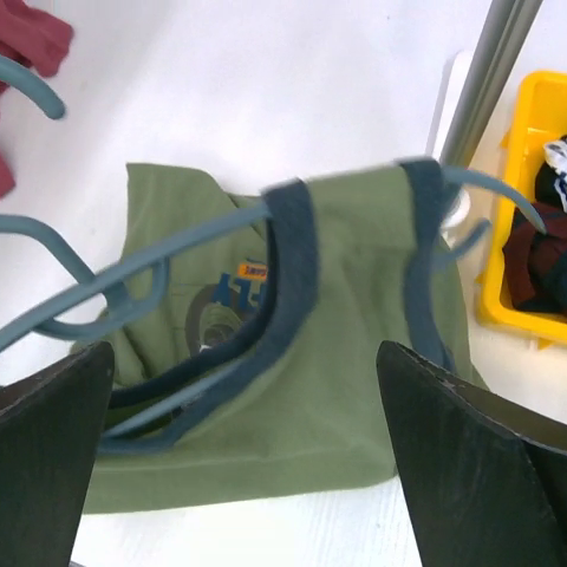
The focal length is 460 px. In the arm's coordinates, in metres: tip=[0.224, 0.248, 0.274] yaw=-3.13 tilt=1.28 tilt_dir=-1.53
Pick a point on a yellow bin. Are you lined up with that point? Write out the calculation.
Yellow bin: pixel (556, 105)
Going straight down, the gripper lands at: (282, 432)
Offset right in the image ~ 0.267 m
Offset up in the image ~ 0.285 m
Image right, in the arm's axes = (cos(yaw), sin(yaw)) = (cos(-3.13), sin(-3.13)) = (-1.000, -0.012)
Image up, in the arm's axes = (-sin(yaw), cos(yaw)) = (0.012, -1.000)
Move = offset right * image right + offset up * image up = 0.267 * (-1.000, -0.012) + 0.285 * (0.012, -1.000) = (-0.264, -0.288) m
Goal = tip + move = (0.224, 0.248) + (-0.264, -0.288) = (-0.040, -0.040) m
Length of the move = sqrt((-0.264)**2 + (-0.288)**2) = 0.391 m
Lined up (within 0.02 m)? 0.391 >= 0.02, so no
